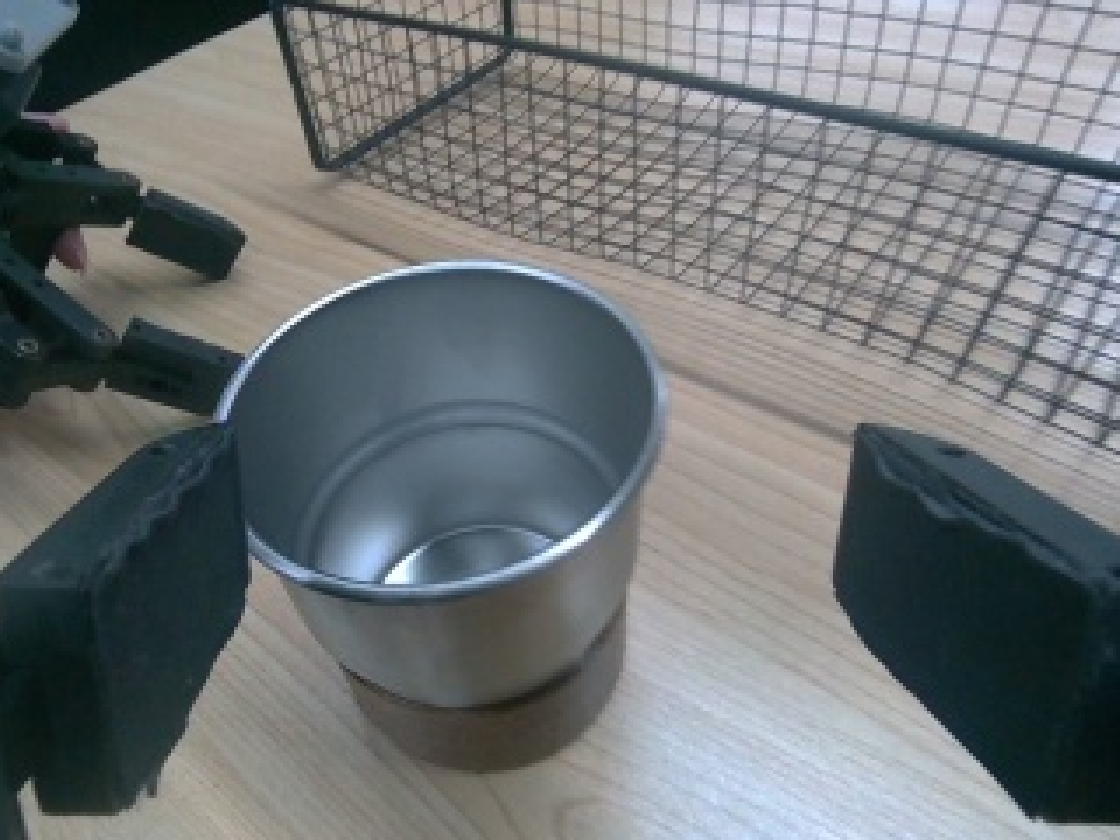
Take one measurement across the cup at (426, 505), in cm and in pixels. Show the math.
Real span ≈ 9.9 cm
Edge pixels: (385, 731), (471, 263)
Span in pixels = √((471 − 385)² + (731 − 263)²) = 476 px
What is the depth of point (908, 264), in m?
0.245
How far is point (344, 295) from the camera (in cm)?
15.3
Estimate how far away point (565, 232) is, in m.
0.304
